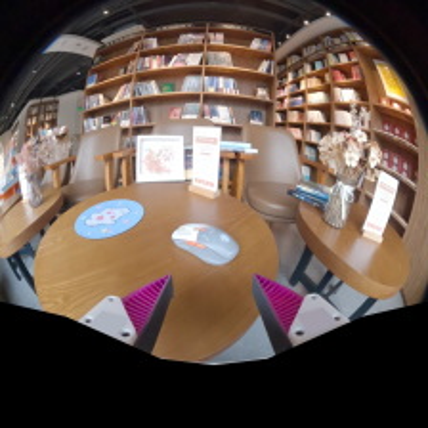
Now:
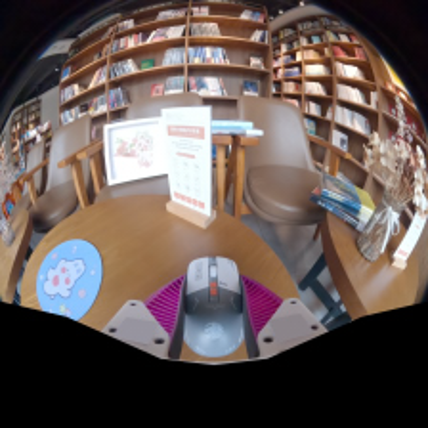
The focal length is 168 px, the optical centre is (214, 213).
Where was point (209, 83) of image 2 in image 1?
[220, 111]
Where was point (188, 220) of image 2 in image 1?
[202, 195]
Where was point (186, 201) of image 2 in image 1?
[201, 183]
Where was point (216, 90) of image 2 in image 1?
[226, 119]
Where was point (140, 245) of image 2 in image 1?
[171, 203]
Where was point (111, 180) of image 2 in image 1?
[140, 179]
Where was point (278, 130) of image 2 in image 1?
[273, 153]
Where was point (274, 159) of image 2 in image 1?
[269, 176]
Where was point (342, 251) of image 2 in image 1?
[308, 219]
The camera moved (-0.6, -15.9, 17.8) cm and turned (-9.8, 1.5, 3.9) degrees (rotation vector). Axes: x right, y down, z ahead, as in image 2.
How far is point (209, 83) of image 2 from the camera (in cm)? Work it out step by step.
Same point in image 1: (220, 111)
Lens distortion: too large to triangulate
Depth by eye ≈ 127.5 cm
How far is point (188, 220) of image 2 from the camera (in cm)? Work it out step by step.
Same point in image 1: (202, 195)
Lens distortion: small
With the camera's turn undone = (202, 195) rotated by (9.8, -1.5, -3.9) degrees = (195, 166)
Parallax in y = 166 − 220 = -54 px
Pixels from centre = 166 − 213 = -47 px
Depth = (focal length × move down − pixels from centre × move ahead) / parallax = (168 × (-15.9) − (-47) × 17.8) / (-54) = (-2671.2 − (-836.6)) / (-54) = -1834.6 / (-54) = 34.0 cm
